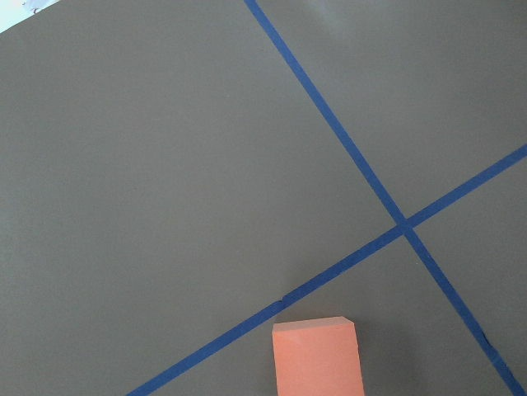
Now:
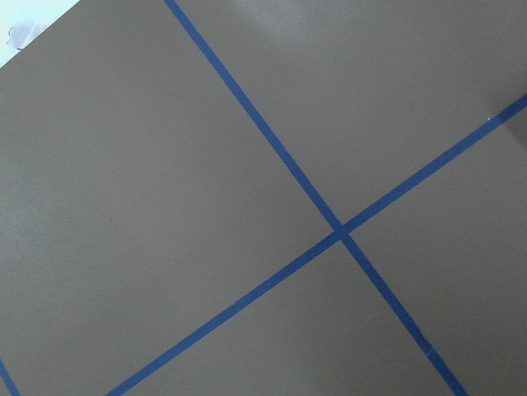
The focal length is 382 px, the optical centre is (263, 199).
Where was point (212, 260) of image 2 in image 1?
[260, 247]
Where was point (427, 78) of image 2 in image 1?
[492, 81]
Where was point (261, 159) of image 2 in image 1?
[321, 144]
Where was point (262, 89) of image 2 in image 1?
[325, 73]
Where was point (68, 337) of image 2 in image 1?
[74, 329]
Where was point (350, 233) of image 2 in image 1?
[414, 228]
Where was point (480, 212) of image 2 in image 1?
out of view
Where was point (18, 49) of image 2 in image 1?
[35, 10]
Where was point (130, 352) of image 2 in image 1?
[152, 351]
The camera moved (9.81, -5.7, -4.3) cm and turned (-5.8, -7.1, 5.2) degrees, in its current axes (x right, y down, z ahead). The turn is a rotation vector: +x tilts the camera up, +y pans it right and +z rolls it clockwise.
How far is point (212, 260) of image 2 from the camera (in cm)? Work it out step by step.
Same point in image 1: (260, 247)
Lens distortion: small
With the camera's turn undone = (260, 247) rotated by (5.8, 7.1, -5.2) degrees = (310, 206)
Parallax in x = 310 - 212 = 98 px
Pixels from centre = 310 - 263 = 47 px
Depth = (focal length · move right - pixels from centre · move ahead) / parallax = (382 · 9.81 - 47 · (-4.3)) / 98 = (3747.42 - (-202.1)) / 98 = 3949.52 / 98 = 40.3 cm
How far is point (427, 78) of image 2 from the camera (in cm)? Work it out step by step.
Same point in image 1: (492, 81)
Lens distortion: small
With the camera's turn undone = (492, 81) rotated by (5.8, 7.1, -5.2) degrees = (558, -2)
Parallax in x = 558 - 427 = 131 px
Pixels from centre = 558 - 263 = 295 px
Depth = (focal length · move right - pixels from centre · move ahead) / parallax = (382 · 9.81 - 295 · (-4.3)) / 131 = (3747.42 - (-1268.5)) / 131 = 5015.92 / 131 = 38.3 cm
